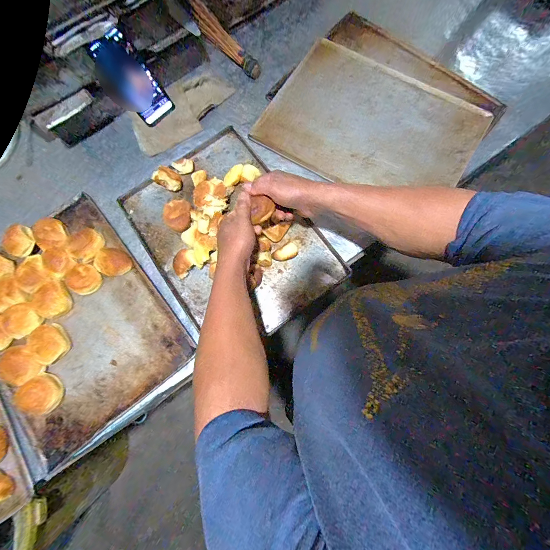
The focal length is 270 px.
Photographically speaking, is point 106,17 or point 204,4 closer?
point 106,17

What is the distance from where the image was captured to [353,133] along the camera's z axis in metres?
0.638

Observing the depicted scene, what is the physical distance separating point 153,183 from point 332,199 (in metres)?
0.423

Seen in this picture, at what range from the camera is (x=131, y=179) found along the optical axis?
629 millimetres

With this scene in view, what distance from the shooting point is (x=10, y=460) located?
0.486 m

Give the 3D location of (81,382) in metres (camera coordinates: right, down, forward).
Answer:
(-0.370, 0.205, 0.523)

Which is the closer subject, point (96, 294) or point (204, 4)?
point (96, 294)

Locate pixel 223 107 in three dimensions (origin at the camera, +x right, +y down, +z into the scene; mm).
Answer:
(-126, -411, 670)

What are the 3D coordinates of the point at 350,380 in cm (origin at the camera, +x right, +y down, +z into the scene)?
(6.8, 9.4, 24.4)

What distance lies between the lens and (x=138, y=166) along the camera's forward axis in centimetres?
63.3

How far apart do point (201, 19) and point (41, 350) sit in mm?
829

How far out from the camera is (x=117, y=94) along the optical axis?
0.569m

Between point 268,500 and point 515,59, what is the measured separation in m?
1.040

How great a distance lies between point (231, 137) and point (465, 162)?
534 millimetres

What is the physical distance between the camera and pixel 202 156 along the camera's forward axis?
641 mm

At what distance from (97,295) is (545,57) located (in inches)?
46.41

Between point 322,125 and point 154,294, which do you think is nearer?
point 154,294

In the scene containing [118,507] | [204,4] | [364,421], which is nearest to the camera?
[364,421]

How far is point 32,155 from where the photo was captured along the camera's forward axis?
653mm

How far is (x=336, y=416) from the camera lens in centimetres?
22.1

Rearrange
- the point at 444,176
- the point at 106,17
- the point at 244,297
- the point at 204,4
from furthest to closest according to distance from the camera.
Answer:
the point at 204,4
the point at 444,176
the point at 106,17
the point at 244,297

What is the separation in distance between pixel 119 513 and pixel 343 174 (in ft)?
5.075

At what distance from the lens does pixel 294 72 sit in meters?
0.674
